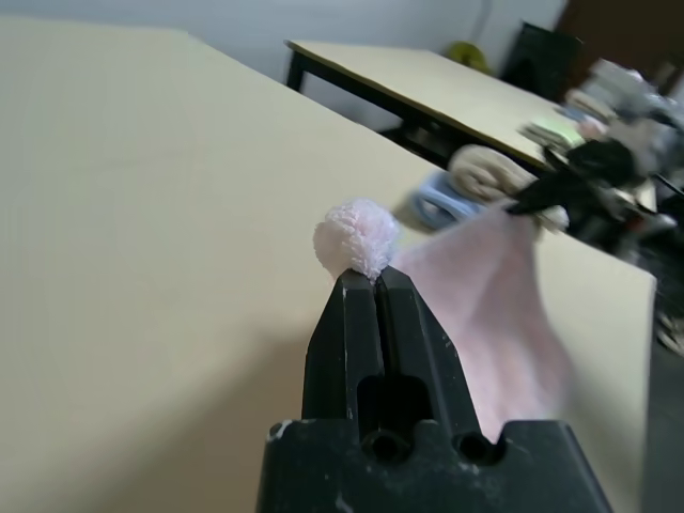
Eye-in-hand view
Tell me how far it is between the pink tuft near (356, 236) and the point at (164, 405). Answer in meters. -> 0.215
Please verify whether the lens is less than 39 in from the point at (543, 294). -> yes
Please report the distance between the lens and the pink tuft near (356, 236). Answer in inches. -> 5.3
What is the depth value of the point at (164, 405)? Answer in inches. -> 11.0
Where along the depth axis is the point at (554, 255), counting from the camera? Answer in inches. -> 24.3
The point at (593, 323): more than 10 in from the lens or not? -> yes
